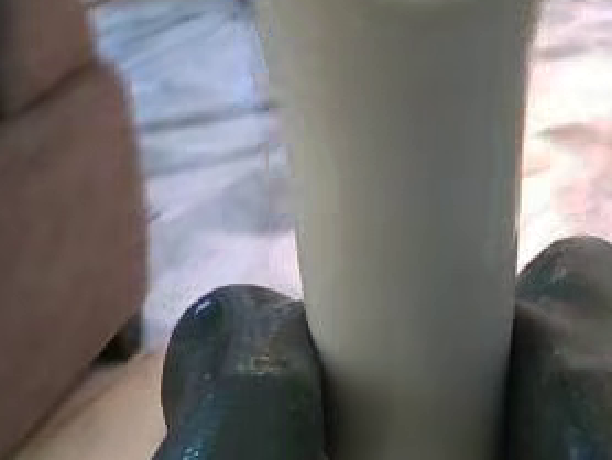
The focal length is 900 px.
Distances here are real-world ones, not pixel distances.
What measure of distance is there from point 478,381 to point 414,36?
0.112 feet

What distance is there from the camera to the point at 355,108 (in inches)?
2.76

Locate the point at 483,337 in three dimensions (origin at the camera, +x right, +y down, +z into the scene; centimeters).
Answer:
(1.6, 1.0, 8.1)

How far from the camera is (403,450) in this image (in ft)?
0.284

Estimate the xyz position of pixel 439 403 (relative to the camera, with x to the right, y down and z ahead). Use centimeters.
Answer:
(1.2, 1.6, 8.3)

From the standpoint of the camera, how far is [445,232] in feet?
0.251

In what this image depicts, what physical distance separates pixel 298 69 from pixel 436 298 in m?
0.023

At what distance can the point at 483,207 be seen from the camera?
3.10 inches

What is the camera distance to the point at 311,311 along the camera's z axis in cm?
8.5

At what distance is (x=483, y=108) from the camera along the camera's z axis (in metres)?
0.073

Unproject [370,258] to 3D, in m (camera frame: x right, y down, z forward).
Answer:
(0.006, 0.002, 0.076)

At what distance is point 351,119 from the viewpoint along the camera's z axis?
0.071 m

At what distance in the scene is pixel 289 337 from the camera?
3.49 inches

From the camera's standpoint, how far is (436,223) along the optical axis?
0.076 m
